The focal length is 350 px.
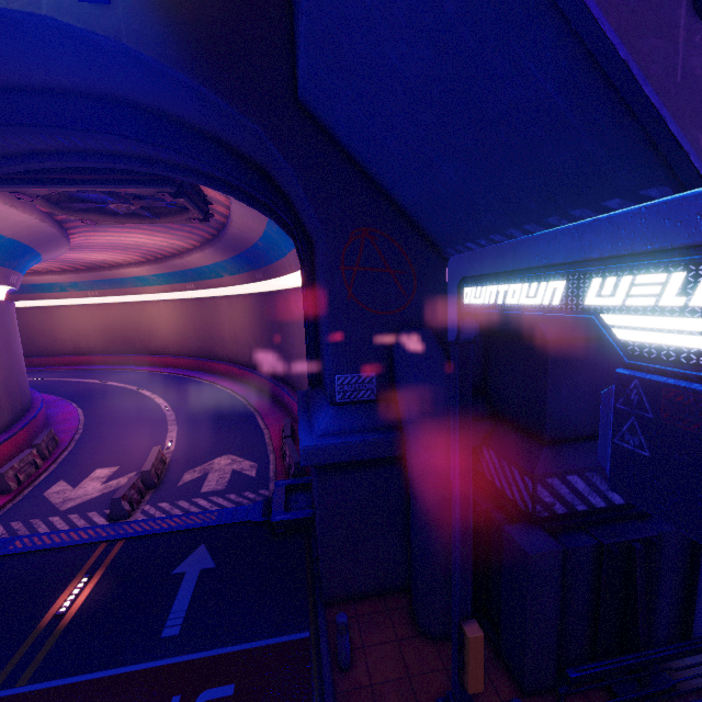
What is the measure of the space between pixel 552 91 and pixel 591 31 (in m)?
0.62

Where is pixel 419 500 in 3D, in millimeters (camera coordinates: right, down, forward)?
(1313, 2868, 6723)

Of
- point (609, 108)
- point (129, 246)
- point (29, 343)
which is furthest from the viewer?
point (29, 343)

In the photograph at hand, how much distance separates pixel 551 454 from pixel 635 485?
16.0 ft

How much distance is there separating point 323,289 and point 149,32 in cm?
542

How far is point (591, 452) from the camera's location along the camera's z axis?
6406mm

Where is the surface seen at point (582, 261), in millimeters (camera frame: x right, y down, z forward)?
(1501, -579, 2271)

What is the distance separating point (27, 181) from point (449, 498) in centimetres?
1514

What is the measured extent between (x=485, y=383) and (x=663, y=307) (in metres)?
6.74

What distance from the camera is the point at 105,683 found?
21.9 feet

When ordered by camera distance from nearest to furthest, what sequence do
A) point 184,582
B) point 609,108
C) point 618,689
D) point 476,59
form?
point 609,108, point 476,59, point 618,689, point 184,582

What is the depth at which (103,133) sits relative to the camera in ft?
28.0

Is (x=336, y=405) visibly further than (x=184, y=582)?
No

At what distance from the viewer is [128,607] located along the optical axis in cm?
836

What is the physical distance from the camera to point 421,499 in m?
6.69

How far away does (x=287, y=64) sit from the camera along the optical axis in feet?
21.9

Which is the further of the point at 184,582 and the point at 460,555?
the point at 184,582

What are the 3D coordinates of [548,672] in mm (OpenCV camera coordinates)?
(3373, 5485, 5980)

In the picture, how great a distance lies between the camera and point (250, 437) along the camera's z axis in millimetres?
18578

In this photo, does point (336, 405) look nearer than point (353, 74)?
No

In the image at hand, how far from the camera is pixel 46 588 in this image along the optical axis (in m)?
9.03

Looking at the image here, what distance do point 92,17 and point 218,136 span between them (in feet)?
9.32

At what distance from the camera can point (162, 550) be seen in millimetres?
10258
